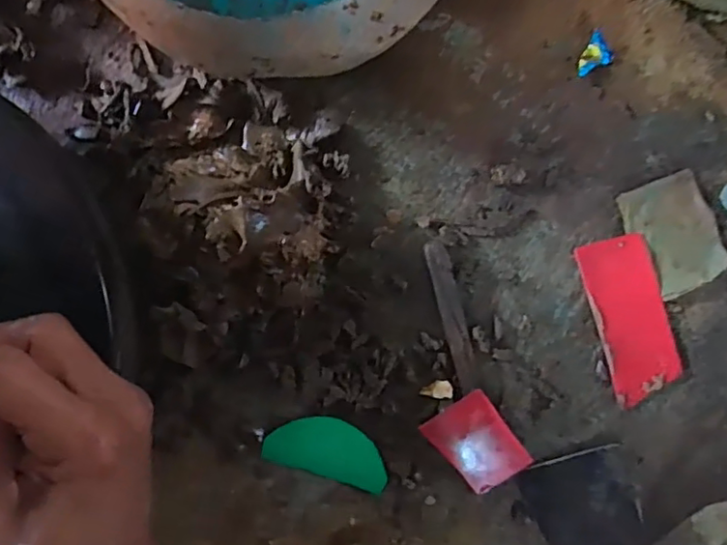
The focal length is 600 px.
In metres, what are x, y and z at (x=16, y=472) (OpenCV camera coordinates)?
(-0.140, 0.081, 0.234)

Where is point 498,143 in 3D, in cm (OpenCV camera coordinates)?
(9.1, -8.8, 41.8)

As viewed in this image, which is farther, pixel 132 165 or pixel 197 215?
pixel 132 165

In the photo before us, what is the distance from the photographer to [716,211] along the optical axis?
42.2cm

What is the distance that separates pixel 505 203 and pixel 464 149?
1.81 inches

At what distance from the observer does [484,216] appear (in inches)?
16.34

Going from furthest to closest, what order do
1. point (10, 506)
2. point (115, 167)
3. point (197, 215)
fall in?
1. point (115, 167)
2. point (197, 215)
3. point (10, 506)

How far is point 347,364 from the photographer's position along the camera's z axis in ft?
1.31

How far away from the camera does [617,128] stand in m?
0.42

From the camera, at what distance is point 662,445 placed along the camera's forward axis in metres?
0.43

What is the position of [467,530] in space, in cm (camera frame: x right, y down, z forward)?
(7.0, 17.6, 41.9)

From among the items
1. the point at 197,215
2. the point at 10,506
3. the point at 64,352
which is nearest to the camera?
the point at 10,506

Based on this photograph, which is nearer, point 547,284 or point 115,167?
point 115,167

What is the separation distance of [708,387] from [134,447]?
15.04 inches

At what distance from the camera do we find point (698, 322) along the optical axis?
1.414 ft

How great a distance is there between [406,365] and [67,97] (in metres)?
0.29

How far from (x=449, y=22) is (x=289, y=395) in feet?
0.89

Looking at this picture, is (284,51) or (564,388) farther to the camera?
(564,388)

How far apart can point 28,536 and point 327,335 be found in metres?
0.22

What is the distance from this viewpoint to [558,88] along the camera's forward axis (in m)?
0.42

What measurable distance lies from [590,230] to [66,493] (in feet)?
1.16

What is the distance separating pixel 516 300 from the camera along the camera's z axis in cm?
41.9

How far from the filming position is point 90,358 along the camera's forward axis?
258mm
